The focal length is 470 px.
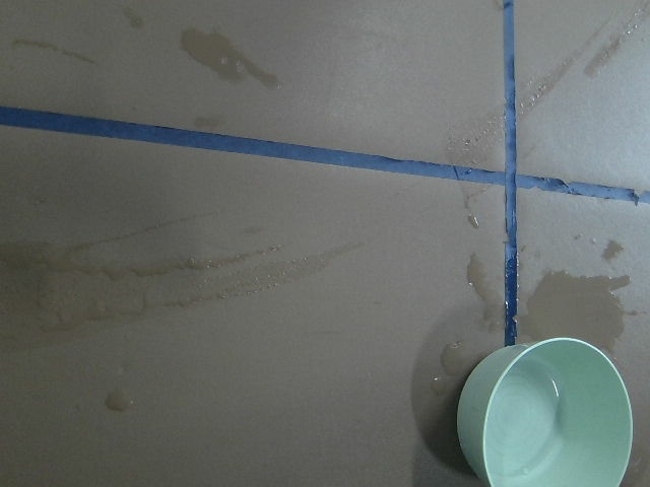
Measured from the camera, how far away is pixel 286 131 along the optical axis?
297mm

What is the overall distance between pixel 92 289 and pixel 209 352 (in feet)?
0.237

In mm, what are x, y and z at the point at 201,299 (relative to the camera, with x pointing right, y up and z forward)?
(-72, -31, 274)

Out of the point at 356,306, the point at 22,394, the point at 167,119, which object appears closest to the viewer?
the point at 22,394

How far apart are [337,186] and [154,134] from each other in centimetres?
11.4

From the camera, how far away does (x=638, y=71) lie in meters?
0.402

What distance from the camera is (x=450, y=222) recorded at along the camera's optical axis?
0.332 meters

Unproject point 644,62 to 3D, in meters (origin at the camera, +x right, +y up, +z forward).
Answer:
(0.276, 0.159, 0.406)

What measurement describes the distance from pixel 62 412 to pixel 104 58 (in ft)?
0.638

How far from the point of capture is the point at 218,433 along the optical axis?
27.2 centimetres

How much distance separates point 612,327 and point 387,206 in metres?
0.215

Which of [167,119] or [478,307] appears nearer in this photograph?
[167,119]

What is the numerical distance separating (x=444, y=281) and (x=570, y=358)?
0.100 meters

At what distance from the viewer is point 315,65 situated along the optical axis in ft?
1.005

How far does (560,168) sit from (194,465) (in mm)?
331

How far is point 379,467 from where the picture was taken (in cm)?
30.3

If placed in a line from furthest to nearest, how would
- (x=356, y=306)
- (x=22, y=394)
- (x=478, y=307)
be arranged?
(x=478, y=307), (x=356, y=306), (x=22, y=394)

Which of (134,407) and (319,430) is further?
(319,430)

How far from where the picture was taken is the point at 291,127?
0.979 feet

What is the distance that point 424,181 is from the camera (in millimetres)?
327

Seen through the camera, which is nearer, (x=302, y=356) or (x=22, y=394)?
(x=22, y=394)

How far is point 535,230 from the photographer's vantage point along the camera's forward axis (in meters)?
0.355

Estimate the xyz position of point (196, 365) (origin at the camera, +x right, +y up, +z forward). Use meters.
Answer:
(-0.074, -0.069, 0.271)
